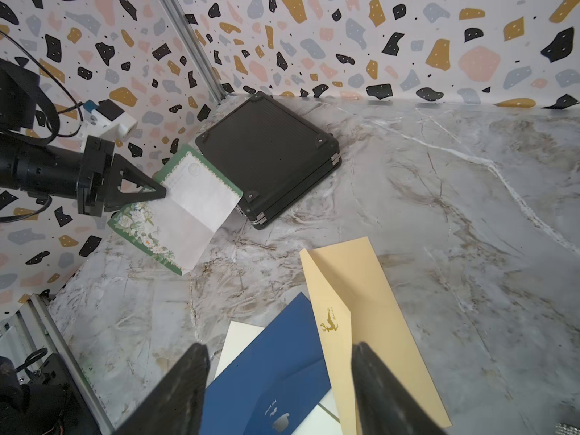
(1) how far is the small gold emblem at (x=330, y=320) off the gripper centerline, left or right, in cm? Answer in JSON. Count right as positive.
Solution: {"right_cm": 6.0}
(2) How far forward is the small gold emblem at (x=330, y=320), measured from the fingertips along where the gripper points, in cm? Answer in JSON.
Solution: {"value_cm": 15.4}
